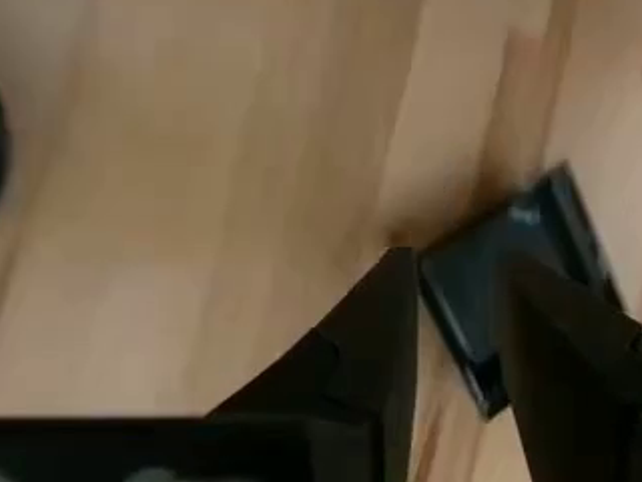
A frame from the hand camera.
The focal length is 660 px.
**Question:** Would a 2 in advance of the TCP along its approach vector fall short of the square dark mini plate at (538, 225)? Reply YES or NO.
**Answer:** YES

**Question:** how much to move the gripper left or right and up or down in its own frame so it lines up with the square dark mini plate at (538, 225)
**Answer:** right 32 mm; down 37 mm

